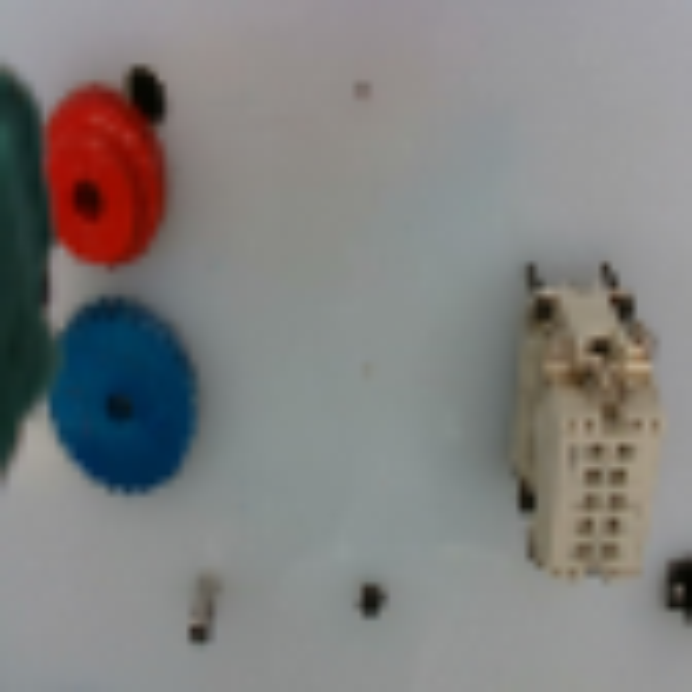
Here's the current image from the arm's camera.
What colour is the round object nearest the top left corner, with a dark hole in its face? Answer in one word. Red
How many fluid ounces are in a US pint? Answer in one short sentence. There are 16 US fluid ounces in a US pint.
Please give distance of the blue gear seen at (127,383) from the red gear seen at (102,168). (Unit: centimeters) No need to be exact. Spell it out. eleven centimetres
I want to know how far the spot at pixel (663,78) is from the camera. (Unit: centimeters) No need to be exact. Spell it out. twenty-five centimetres
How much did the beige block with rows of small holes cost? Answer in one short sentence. I can't tell its price from the photo.
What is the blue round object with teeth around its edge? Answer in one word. Gear
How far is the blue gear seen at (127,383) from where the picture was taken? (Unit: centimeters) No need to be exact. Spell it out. thirty-two centimetres
